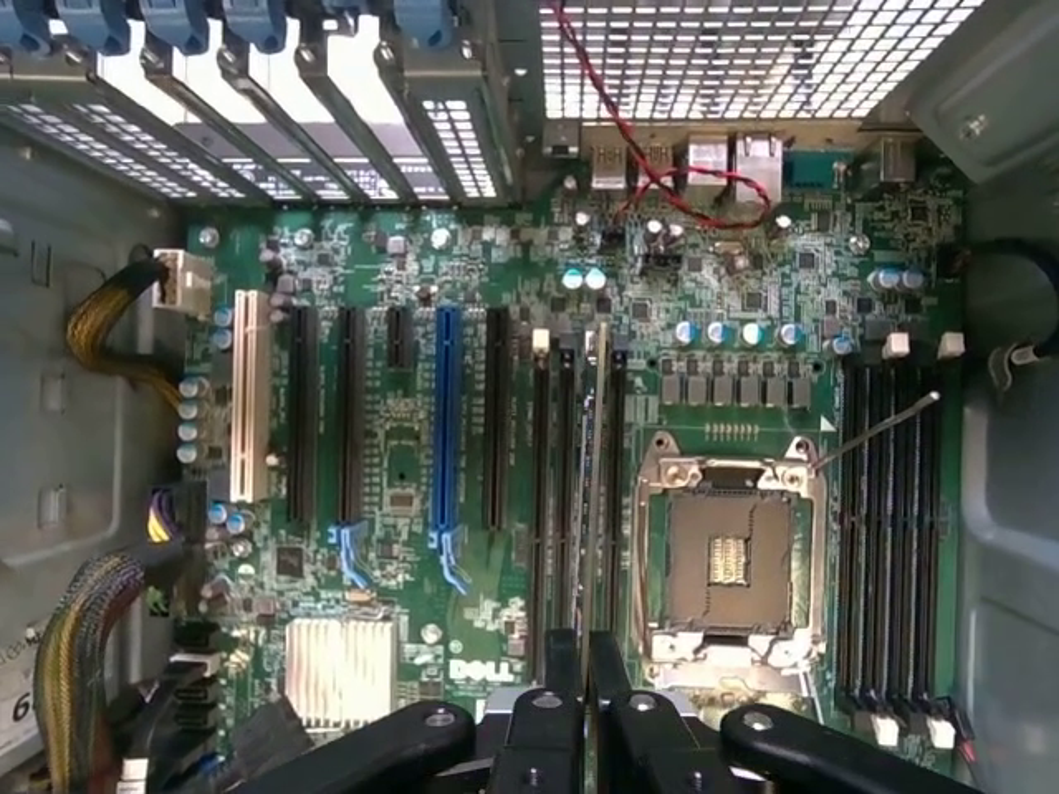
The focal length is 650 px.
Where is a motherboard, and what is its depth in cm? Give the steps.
Position in the image: (399, 498)
Edges: (181, 444), (959, 461)
Apparent span = √((959 - 181)² + (461 - 444)²) = 778 px
True span ≈ 31.9 cm
Distance = focal length × true span / apparent span = 650 × 31.9 / 778 = 26.7 cm
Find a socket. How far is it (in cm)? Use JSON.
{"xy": [728, 554], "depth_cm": 26.5}
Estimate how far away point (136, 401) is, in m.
0.259
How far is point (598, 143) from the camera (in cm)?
24.8
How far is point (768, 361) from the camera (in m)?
0.264
